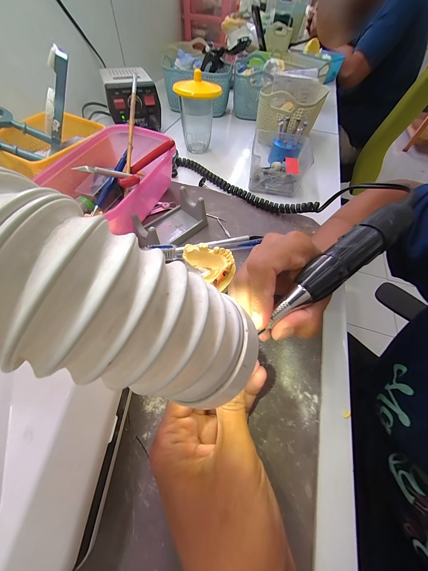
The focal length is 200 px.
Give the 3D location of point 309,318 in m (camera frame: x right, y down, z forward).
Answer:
(0.068, 0.024, 0.144)

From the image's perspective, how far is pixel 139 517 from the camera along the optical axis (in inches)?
5.56

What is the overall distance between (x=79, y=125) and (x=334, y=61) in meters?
0.915

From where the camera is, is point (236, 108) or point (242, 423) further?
point (236, 108)

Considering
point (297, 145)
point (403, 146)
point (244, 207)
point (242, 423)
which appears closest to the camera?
point (242, 423)

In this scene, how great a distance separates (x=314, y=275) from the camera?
0.147 meters

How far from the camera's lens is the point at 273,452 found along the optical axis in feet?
0.534

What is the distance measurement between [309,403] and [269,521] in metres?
0.110

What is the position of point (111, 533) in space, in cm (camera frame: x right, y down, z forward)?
(-6.9, 16.6, 13.5)

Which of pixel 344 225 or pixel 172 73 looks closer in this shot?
pixel 344 225

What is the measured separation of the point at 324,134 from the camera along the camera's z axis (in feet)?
1.718

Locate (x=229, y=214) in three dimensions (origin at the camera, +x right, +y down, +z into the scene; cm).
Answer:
(2.4, -11.1, 31.9)

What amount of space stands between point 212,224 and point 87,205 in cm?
17.3

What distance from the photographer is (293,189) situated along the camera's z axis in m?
0.354

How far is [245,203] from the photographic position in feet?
1.112

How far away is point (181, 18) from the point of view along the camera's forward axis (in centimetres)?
70.5

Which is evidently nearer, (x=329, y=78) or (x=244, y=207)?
(x=244, y=207)

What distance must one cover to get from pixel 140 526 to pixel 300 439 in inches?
5.22

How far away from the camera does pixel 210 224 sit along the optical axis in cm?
30.6

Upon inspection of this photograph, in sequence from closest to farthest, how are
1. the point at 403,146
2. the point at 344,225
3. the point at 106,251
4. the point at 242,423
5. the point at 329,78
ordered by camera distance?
the point at 106,251 → the point at 242,423 → the point at 344,225 → the point at 329,78 → the point at 403,146

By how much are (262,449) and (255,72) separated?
69.5cm

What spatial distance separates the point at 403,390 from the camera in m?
0.244

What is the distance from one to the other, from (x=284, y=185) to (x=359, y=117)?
977 mm
